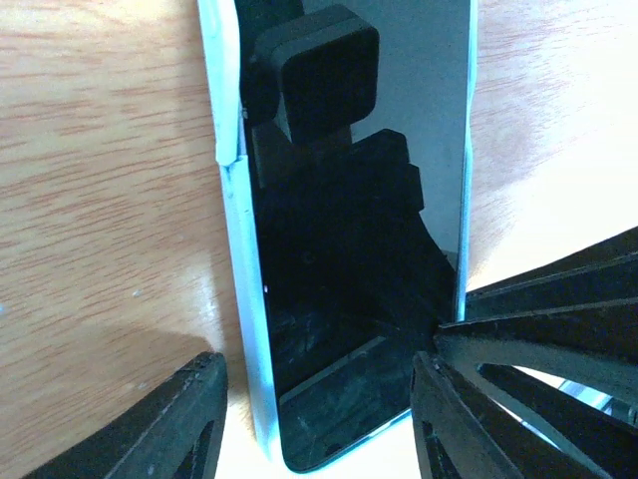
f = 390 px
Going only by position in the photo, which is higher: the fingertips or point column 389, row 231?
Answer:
In the photo, point column 389, row 231 appears higher than the fingertips.
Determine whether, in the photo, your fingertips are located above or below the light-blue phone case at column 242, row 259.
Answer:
In the photo, the fingertips are below the light-blue phone case at column 242, row 259.
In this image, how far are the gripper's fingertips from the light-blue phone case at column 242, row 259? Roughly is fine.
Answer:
That's about 3 centimetres.
